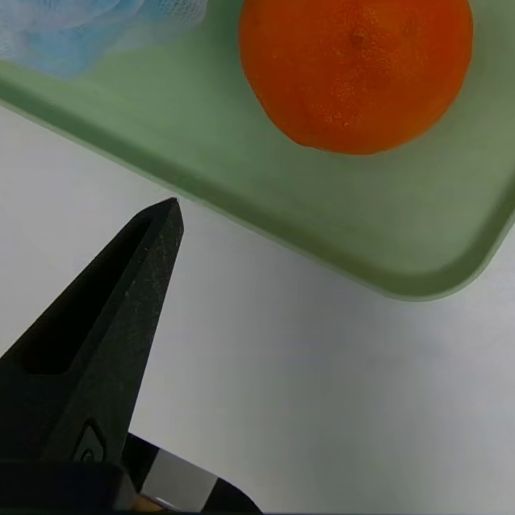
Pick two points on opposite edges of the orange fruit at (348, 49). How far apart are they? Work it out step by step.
True size ~ 6.9 cm
Edge pixels: (240, 49), (472, 49)
Apparent size = 472 - 240 = 232 px
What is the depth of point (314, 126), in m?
0.156
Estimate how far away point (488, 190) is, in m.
0.217
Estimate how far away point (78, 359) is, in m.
0.074
